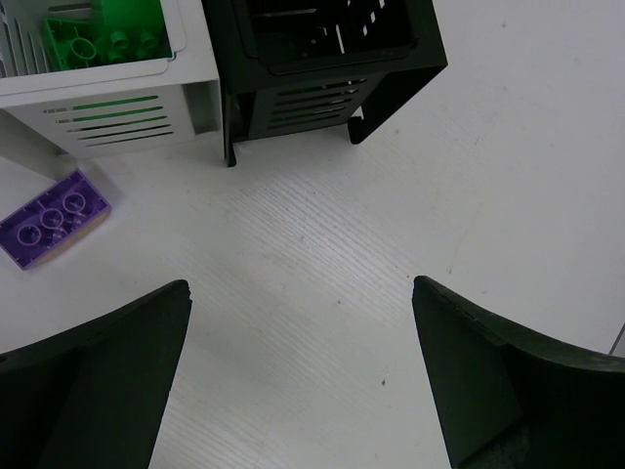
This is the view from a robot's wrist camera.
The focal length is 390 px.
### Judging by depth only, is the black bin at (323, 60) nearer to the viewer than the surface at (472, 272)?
yep

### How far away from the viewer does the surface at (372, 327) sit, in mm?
303 mm

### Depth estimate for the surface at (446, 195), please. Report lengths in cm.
32.6 cm

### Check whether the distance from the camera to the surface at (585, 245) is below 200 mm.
nope

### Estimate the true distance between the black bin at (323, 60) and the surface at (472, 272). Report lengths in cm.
23.0 cm

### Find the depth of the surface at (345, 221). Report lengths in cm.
30.4 cm

